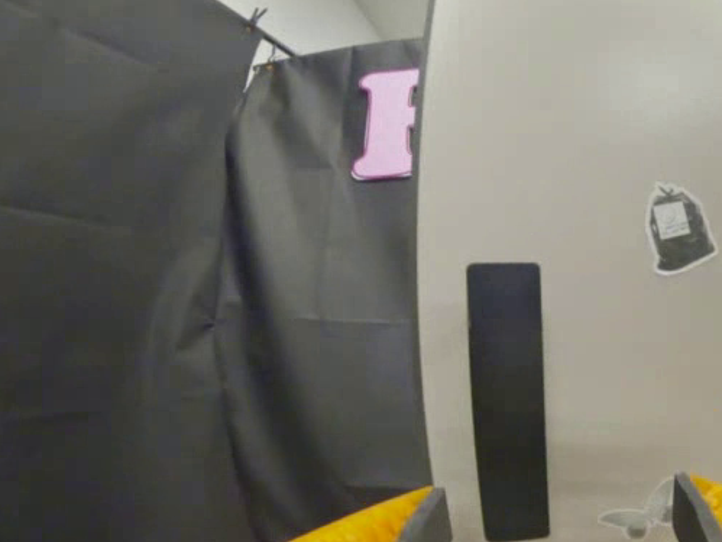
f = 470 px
- Taking depth into account, what's the distance between pixel 268,313 and pixel 200,306?
- 17.7 centimetres.
- Between pixel 395,9 and pixel 268,313, what's closest to the camera?
- Pixel 268,313.
- Which is nearer to us in this shot, pixel 333,422 or pixel 285,115?
- Pixel 333,422.
